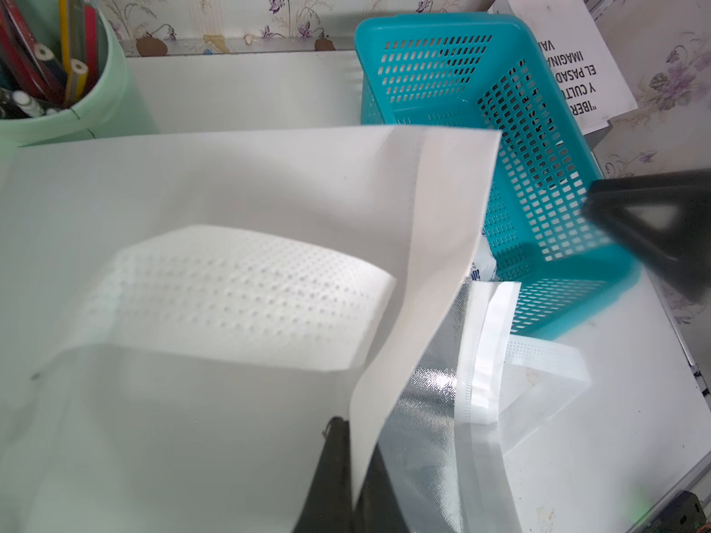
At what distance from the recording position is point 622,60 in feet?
1.82

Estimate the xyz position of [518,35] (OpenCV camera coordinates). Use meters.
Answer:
(0.218, -0.291, 0.398)

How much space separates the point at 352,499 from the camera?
0.06 meters

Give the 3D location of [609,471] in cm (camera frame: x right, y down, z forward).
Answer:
(34.3, 26.0, 41.0)

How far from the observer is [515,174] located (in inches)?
17.38

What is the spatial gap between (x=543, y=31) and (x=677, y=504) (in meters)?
0.66

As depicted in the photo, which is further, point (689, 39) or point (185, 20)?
point (689, 39)

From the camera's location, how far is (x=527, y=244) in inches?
17.31

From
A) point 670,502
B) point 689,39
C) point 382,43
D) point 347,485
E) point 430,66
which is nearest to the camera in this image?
point 347,485

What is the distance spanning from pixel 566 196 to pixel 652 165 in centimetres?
33.3

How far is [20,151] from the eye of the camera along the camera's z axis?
0.17 metres

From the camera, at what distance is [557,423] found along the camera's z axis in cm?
40.1

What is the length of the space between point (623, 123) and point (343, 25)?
558 mm

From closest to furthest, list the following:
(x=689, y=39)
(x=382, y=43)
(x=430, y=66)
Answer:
(x=382, y=43) < (x=430, y=66) < (x=689, y=39)

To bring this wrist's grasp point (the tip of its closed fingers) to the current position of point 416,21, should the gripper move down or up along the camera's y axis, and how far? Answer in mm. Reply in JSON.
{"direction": "up", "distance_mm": 312}

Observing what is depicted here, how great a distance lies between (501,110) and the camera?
439 mm

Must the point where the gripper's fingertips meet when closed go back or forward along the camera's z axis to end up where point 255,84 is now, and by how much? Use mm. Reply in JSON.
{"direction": "forward", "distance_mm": 277}

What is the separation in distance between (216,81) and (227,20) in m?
0.09

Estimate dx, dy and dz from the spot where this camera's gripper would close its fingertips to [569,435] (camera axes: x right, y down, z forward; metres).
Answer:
(0.286, 0.161, 0.307)

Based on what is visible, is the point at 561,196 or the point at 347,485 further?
the point at 561,196

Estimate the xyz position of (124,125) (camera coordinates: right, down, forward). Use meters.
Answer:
(-0.156, -0.090, 0.200)

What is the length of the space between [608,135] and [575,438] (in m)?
0.55

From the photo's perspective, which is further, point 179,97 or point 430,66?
point 430,66

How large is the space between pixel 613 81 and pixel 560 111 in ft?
0.59

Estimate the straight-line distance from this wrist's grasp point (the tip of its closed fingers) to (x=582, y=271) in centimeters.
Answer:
40.3

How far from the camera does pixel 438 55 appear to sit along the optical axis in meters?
0.39

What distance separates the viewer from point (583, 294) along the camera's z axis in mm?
322
